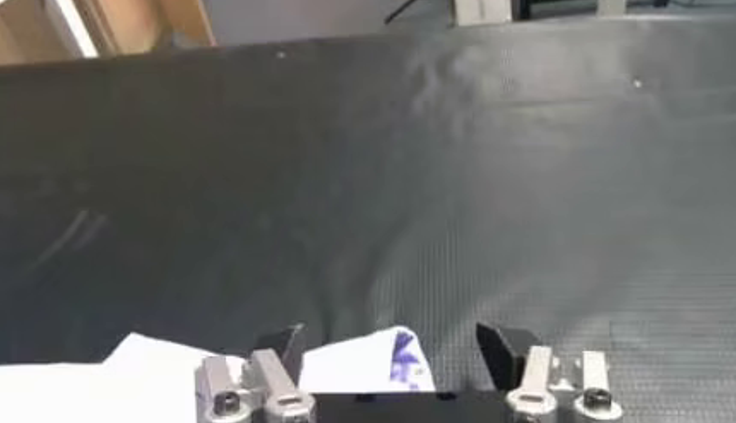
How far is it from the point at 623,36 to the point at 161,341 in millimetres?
385

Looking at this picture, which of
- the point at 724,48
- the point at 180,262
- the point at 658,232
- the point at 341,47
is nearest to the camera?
the point at 658,232

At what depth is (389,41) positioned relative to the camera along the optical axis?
481 mm

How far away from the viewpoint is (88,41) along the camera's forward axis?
1228 mm

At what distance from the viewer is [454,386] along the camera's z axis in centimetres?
24.6

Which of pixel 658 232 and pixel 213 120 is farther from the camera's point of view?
pixel 213 120

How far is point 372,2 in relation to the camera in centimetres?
257.5

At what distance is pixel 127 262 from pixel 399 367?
0.18 m

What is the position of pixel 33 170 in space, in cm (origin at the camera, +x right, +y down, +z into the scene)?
(-25.6, -3.1, 42.7)

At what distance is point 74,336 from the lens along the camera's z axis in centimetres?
30.0

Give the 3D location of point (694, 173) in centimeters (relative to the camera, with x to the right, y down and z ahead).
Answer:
(18.1, -2.1, 31.2)

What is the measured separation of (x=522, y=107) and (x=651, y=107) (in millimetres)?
80

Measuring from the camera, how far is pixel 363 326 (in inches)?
10.85

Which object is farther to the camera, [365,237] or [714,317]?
[365,237]

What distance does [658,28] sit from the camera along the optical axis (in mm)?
428

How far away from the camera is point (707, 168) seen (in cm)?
31.4

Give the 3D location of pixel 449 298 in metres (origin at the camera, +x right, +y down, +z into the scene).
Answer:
(0.040, 0.043, 0.278)

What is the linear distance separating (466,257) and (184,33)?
7.501 feet

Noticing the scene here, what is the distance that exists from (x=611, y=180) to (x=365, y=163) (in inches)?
5.86

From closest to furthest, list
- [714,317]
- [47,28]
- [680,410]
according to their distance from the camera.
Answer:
[680,410] < [714,317] < [47,28]

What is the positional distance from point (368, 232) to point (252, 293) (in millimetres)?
73

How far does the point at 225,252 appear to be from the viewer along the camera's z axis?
328mm

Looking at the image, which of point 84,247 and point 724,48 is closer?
point 84,247
